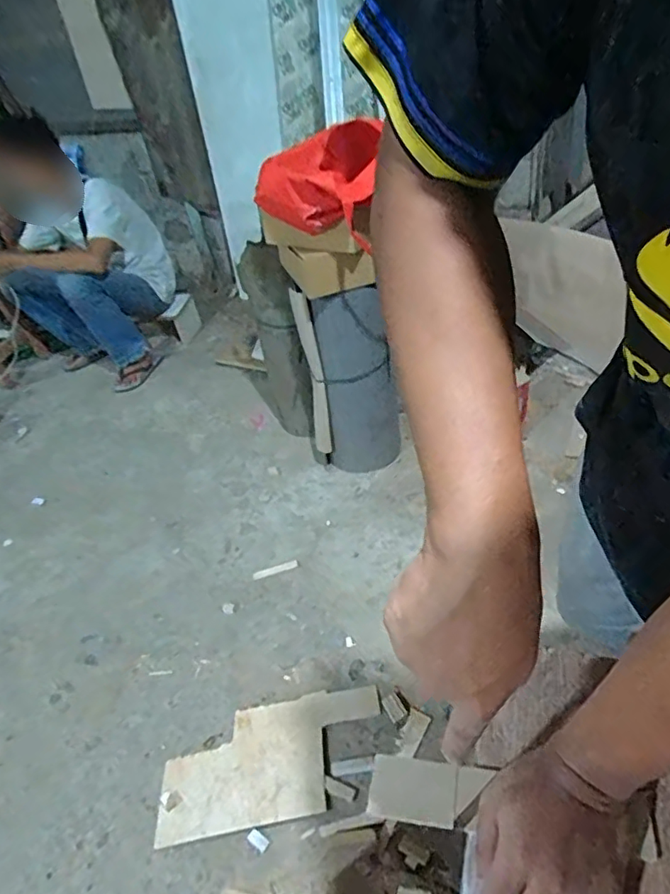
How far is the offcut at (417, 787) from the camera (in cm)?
43.7
